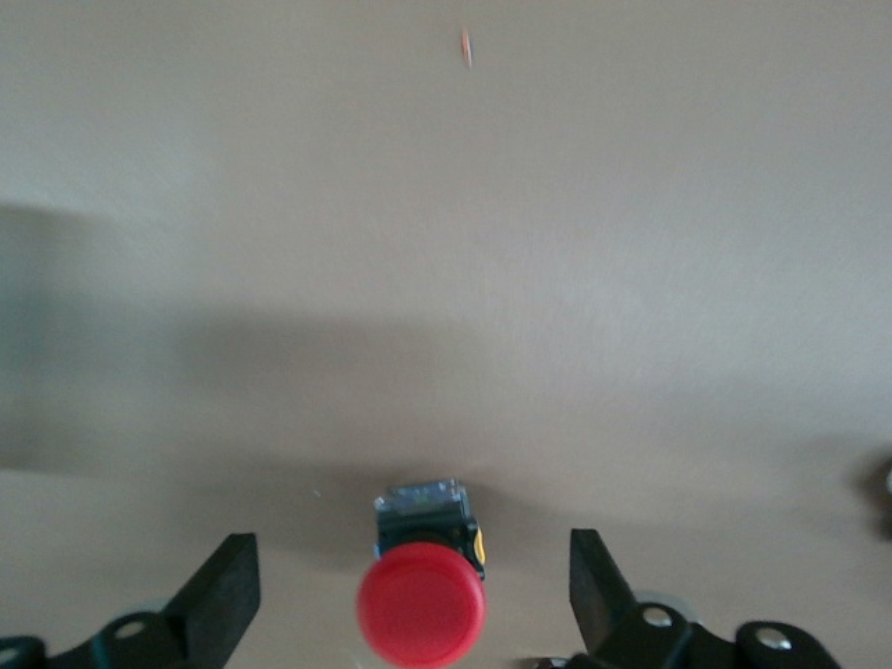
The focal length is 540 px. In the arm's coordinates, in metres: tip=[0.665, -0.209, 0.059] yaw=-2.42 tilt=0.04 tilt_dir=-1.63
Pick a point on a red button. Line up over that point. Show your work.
Red button: pixel (423, 608)
Where the gripper would land: (416, 544)
Gap right in the picture ≈ 0.002 m
Gap up in the picture ≈ -0.013 m
Picture right, in the arm's axes = (cos(yaw), sin(yaw)) = (cos(-2.42), sin(-2.42)) = (-0.751, -0.661)
Picture up, in the arm's axes = (-sin(yaw), cos(yaw)) = (0.661, -0.751)
Move = gap right * picture right + gap up * picture up = 0.002 * (-0.751, -0.661) + (-0.013) * (0.661, -0.751) = (-0.010, 0.008) m
Target = tip + move = (0.665, -0.209) + (-0.010, 0.008) = (0.655, -0.201) m
Distance to move = sqrt((-0.010)^2 + 0.008^2) = 0.013 m
Already lined up (within 0.02 m)? 0.013 < 0.02, so yes
